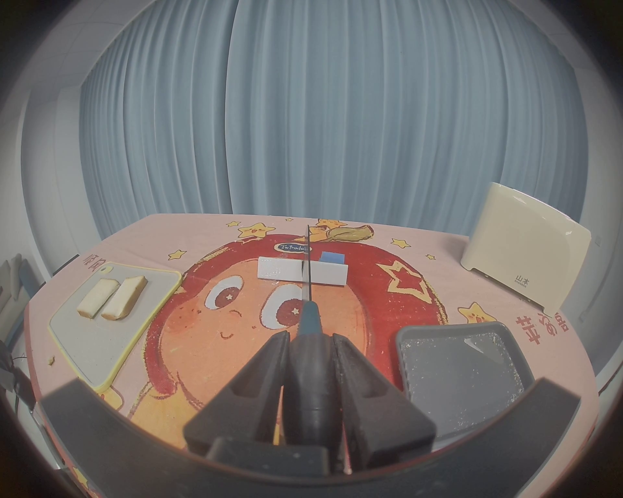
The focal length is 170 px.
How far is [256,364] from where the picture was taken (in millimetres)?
61

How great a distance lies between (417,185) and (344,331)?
876 millimetres

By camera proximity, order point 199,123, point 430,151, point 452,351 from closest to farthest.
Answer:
1. point 452,351
2. point 430,151
3. point 199,123

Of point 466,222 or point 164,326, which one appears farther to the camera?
point 466,222

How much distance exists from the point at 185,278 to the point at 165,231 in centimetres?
26.8

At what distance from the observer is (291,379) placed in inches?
2.50

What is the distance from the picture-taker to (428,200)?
78.0cm

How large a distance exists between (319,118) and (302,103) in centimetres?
11.0

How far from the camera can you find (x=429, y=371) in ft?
0.34

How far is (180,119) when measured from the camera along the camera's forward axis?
0.72 meters

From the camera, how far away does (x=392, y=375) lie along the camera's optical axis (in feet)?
0.37

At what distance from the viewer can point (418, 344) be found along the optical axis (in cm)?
12.7

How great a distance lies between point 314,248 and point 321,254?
0.080ft

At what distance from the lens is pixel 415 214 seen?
81.8 cm

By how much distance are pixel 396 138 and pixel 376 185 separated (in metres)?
0.25

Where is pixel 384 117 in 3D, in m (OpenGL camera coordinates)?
(0.333, 0.601, -0.606)

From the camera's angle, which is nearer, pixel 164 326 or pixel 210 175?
pixel 164 326

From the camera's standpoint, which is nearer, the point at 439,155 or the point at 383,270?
the point at 383,270

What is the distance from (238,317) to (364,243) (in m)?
0.25

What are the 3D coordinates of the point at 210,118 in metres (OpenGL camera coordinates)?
(-0.554, 0.726, -0.699)

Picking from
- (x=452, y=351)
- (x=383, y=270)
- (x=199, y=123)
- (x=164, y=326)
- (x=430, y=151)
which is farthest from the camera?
(x=199, y=123)

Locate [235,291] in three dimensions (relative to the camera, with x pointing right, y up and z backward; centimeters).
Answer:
(-9.5, -5.3, -19.7)

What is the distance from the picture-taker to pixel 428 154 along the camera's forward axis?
0.65 meters
